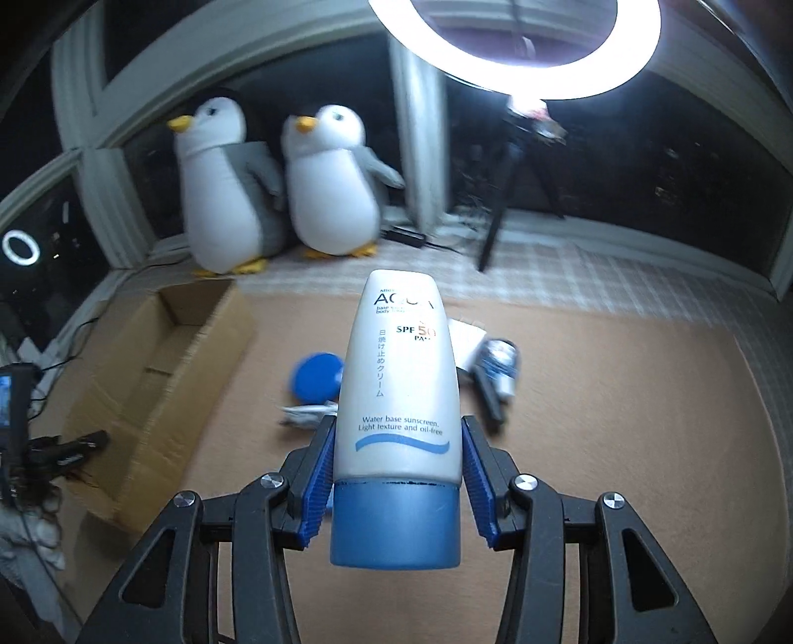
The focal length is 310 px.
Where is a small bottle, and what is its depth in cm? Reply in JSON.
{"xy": [397, 461], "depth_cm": 8.7}
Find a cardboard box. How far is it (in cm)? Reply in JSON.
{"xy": [166, 370], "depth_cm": 28.8}
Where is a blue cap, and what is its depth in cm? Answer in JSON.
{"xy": [389, 524], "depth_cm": 7.6}
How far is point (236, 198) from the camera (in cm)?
34.9
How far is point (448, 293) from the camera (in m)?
0.34
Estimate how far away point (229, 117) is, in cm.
28.4
